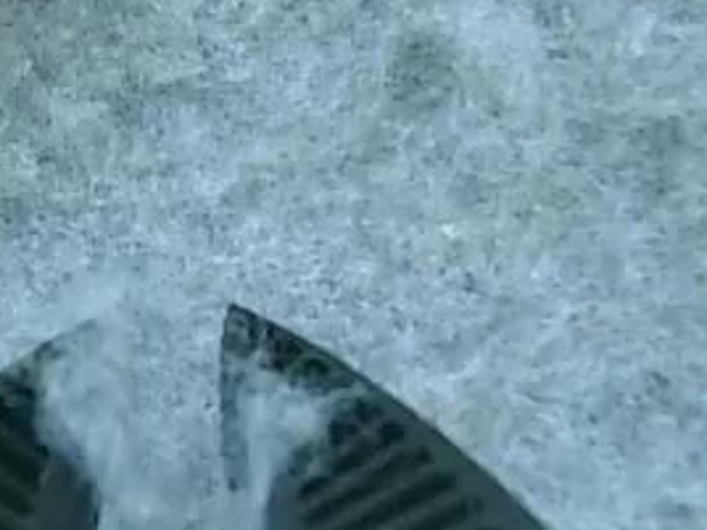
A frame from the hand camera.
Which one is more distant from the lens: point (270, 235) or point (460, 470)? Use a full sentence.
Depth comparison of point (270, 235) and point (460, 470): the farther is point (270, 235).
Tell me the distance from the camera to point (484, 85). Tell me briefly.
The camera's distance to point (484, 85) comes out to 13.2 cm.
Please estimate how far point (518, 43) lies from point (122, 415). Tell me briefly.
The distance of point (518, 43) from point (122, 415) is about 6.0 cm.
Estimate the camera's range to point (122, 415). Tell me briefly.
Point (122, 415) sits 13.2 cm from the camera.
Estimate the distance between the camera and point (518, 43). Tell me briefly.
Measured from the camera, point (518, 43) is 13.2 cm away.
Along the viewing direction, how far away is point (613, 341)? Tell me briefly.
By my estimate, point (613, 341) is 13.3 cm from the camera.
